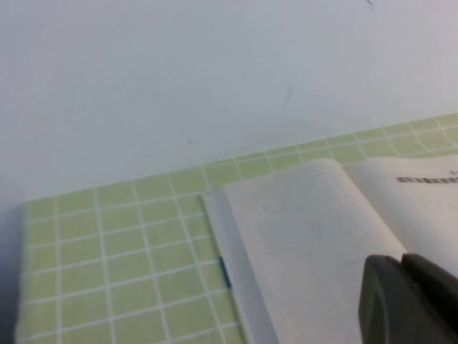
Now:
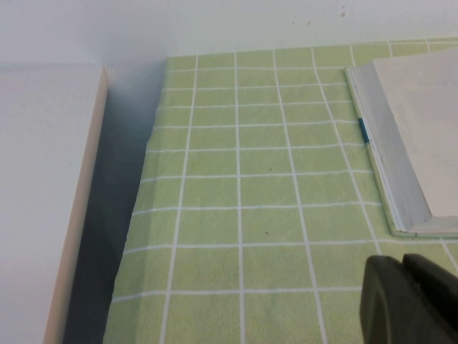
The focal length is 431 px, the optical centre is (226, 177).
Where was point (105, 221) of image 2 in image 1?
out of view
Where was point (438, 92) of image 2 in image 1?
[280, 220]
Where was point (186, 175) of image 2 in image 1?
out of view
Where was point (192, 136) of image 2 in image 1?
[61, 311]
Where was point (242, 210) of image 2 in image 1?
out of view
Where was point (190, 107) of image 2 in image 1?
[56, 269]
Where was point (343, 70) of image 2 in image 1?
[200, 196]
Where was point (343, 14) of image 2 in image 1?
[192, 143]
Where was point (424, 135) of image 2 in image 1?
[275, 273]
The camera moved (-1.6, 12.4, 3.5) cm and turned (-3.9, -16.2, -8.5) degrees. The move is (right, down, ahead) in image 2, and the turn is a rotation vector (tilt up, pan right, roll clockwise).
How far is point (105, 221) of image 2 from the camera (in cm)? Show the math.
In image 1: out of view, so can't triangulate
Depth by eye ~ 75.9 cm
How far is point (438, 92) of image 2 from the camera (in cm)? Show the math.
In image 1: (280, 220)
Lens distortion: small
Corrected for the turn = (280, 220) rotated by (3.9, 16.2, 8.5) degrees = (405, 210)
Parallax in y = 210 - 92 = 118 px
Pixels from centre = 210 - 177 = 33 px
Depth = (focal length * move down - pixels from centre * move ahead) / parallax = (431 * 12.4 - 33 * 3.5) / 118 = (5344.4 - 115.5) / 118 = 5228.9 / 118 = 44.3 cm
